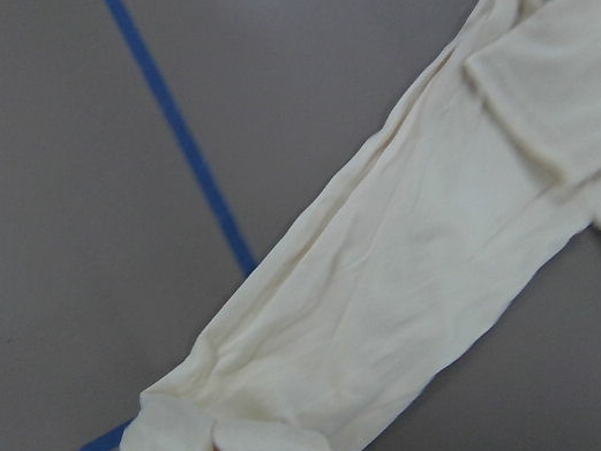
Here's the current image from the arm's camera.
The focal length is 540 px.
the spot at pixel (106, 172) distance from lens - 330 mm
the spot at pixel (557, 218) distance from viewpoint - 313 mm
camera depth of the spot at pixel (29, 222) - 326 mm
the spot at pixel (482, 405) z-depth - 298 mm
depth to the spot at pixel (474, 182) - 319 mm
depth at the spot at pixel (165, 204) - 325 mm
